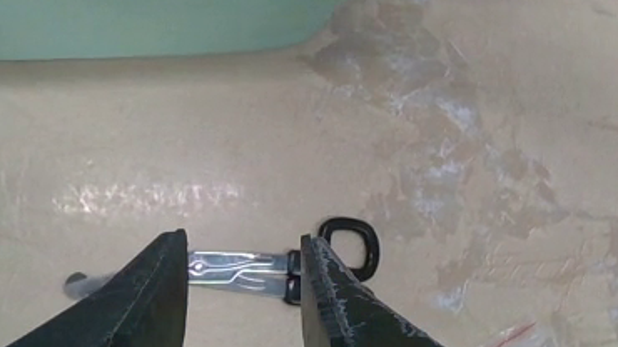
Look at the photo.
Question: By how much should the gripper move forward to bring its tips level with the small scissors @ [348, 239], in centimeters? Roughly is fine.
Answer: Around 10 centimeters to go.

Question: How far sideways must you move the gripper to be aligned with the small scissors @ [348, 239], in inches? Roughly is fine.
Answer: 2 inches right, more or less.

